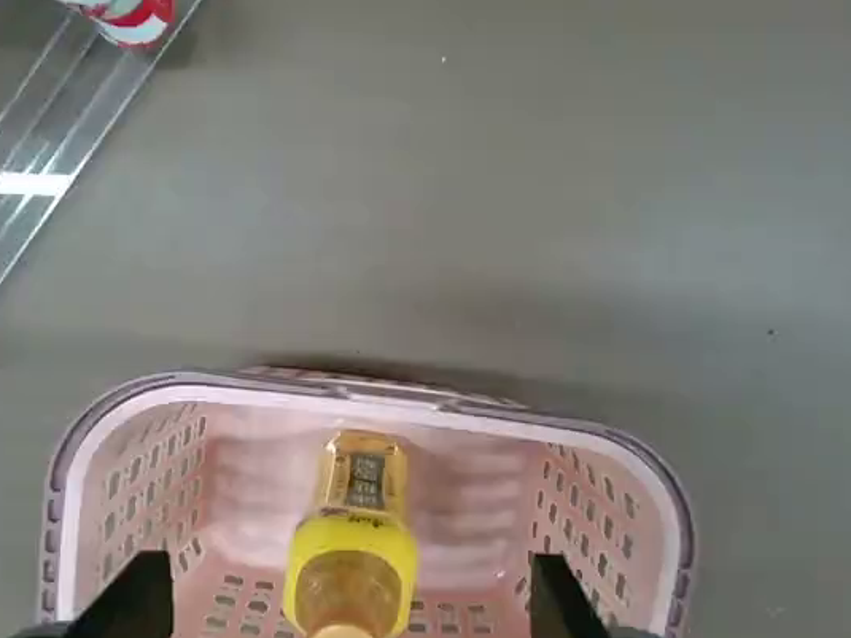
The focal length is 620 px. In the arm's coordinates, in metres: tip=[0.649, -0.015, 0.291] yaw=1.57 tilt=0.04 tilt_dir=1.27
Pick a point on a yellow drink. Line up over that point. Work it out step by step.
Yellow drink: pixel (347, 552)
Where the gripper would land: (367, 376)
Error right in the image ≈ -0.007 m
Error up in the image ≈ -0.050 m
Image right, in the arm's axes = (cos(yaw), sin(yaw)) = (cos(1.57), sin(1.57)) = (0.001, 1.000)
Image up, in the arm's axes = (-sin(yaw), cos(yaw)) = (-1.000, 0.001)
Move = error right · image right + error up · image up = -0.007 · (0.001, 1.000) + (-0.050) · (-1.000, 0.001) = (0.050, -0.007) m
New position = tip + move = (0.649, -0.015) + (0.050, -0.007) = (0.699, -0.022) m
Length of the move = √(0.050² + (-0.007)²) = 0.050 m
Lined up before moving (within 0.02 m)? 0.050 ≥ 0.02, so no
